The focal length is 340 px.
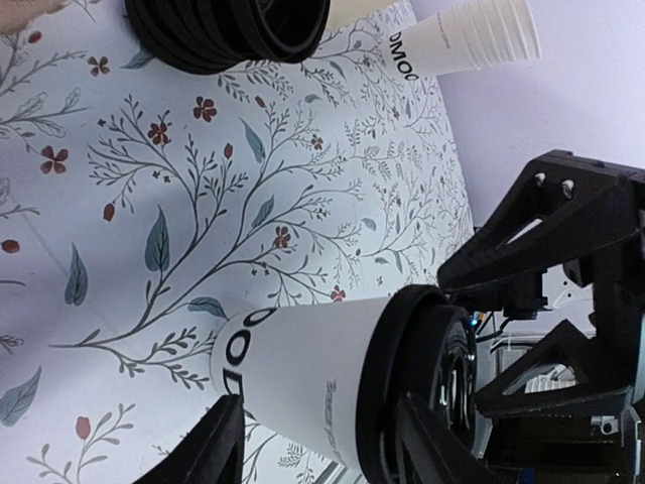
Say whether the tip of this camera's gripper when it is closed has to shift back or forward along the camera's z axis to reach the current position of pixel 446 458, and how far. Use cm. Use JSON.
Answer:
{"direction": "back", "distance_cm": 3.5}

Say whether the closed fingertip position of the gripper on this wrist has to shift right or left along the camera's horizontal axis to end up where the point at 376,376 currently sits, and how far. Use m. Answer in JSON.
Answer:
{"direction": "right", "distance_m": 0.017}

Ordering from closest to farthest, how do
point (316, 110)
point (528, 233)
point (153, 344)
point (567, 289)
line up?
point (528, 233)
point (153, 344)
point (316, 110)
point (567, 289)

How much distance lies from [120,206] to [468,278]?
0.153m

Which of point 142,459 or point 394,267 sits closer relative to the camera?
point 142,459

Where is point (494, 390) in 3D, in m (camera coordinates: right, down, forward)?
(0.091, 0.080, 0.151)

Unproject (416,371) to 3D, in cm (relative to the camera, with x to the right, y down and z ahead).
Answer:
(3.0, 4.2, 9.9)

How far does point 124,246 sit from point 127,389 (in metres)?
0.068

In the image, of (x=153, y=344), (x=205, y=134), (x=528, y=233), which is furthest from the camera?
(x=205, y=134)

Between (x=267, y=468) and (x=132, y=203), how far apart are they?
183 mm

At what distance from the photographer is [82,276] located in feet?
0.411

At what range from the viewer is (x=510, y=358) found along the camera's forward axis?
0.837m

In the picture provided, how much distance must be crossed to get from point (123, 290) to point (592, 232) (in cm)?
19.1

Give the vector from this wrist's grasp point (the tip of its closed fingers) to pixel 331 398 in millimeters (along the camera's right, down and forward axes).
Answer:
(3, 2, 13)

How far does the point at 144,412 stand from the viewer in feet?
0.452

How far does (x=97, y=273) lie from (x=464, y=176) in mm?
697

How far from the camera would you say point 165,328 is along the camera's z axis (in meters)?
0.155

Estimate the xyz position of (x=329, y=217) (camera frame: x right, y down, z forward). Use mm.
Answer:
(7, -15, 269)

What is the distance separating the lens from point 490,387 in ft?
0.506

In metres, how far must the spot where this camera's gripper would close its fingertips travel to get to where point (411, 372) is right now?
0.031

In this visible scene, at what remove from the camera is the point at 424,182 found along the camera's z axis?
1.464ft

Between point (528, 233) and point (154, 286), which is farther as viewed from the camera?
point (154, 286)

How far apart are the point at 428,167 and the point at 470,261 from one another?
37.9cm

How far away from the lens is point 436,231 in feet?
1.527

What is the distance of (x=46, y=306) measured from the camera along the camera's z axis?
111 mm

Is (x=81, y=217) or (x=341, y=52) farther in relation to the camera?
(x=341, y=52)

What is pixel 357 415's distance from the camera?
98 millimetres
